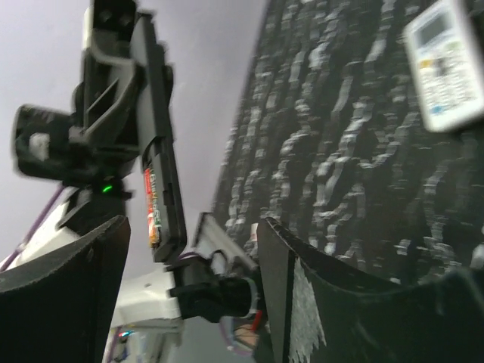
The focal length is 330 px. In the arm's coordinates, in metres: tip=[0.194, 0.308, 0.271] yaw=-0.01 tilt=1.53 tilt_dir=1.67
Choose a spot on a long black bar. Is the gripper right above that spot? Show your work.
Long black bar: pixel (160, 151)
Going straight down, the gripper lands at: (191, 223)
Error right in the image ≈ 0.001 m
Error up in the image ≈ 0.036 m
Image right, in the arm's axes = (cos(yaw), sin(yaw)) = (cos(-0.01), sin(-0.01)) = (1.000, -0.010)
Image up, in the arm's axes = (-sin(yaw), cos(yaw)) = (0.010, 1.000)
Move = error right * image right + error up * image up = 0.001 * (1.000, -0.010) + 0.036 * (0.010, 1.000) = (0.001, 0.036) m
Goal = tip + move = (0.194, 0.308) + (0.001, 0.036) = (0.195, 0.344) m
Length of the move = sqrt(0.001^2 + 0.036^2) = 0.036 m
Lined up (within 0.02 m)? 0.036 >= 0.02, so no
